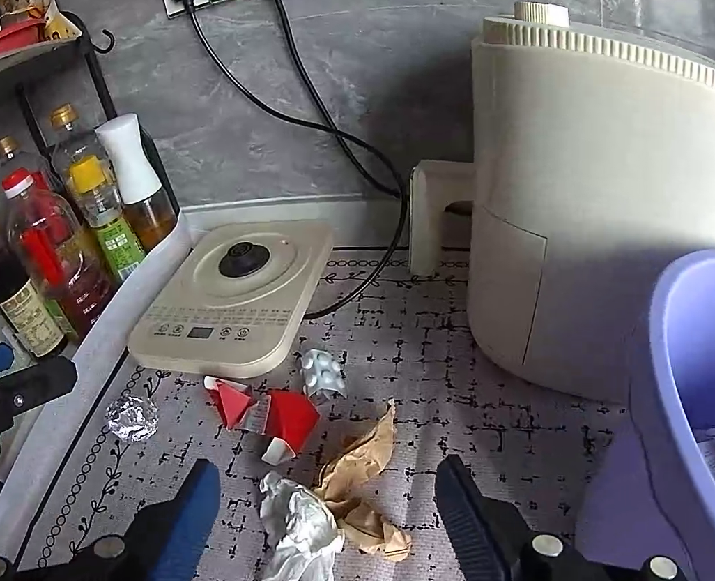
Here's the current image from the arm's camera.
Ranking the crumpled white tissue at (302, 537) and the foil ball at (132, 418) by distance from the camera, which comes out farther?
The foil ball is further away.

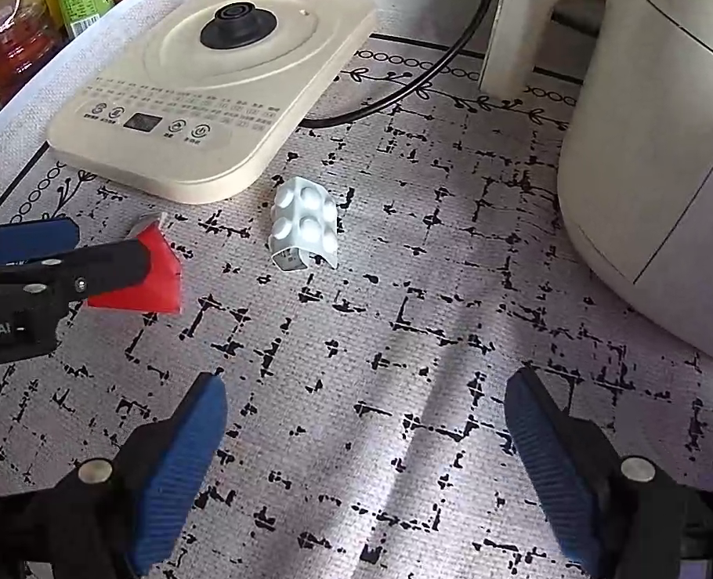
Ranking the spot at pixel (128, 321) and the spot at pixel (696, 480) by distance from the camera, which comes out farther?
The spot at pixel (128, 321) is further away.

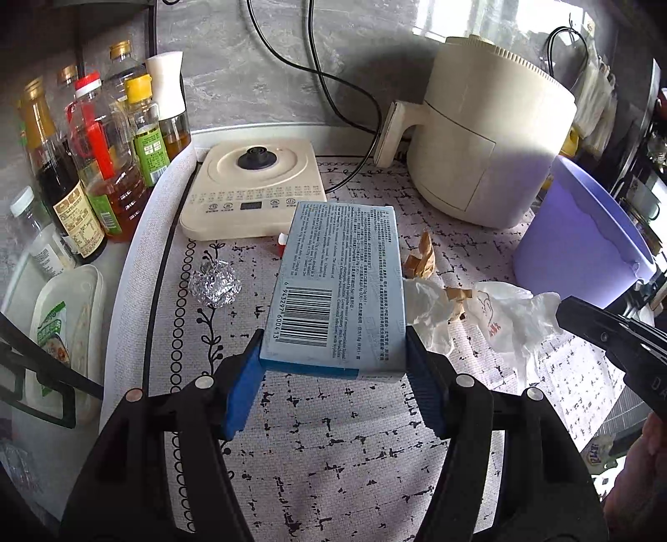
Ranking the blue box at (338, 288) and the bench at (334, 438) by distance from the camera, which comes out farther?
The bench is further away.

